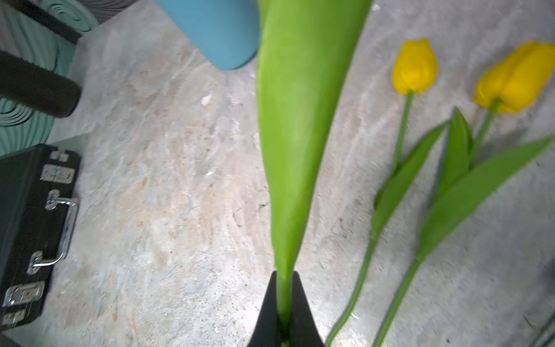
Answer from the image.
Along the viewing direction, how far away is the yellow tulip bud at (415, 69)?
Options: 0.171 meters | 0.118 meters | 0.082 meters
0.171 meters
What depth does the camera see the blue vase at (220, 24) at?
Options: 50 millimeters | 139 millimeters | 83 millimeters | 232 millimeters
232 millimeters
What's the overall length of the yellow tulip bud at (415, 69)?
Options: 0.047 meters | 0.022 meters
0.047 meters
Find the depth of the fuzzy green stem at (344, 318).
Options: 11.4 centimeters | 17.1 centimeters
17.1 centimeters
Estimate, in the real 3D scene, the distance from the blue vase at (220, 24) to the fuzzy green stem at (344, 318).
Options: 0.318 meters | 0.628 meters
0.318 meters
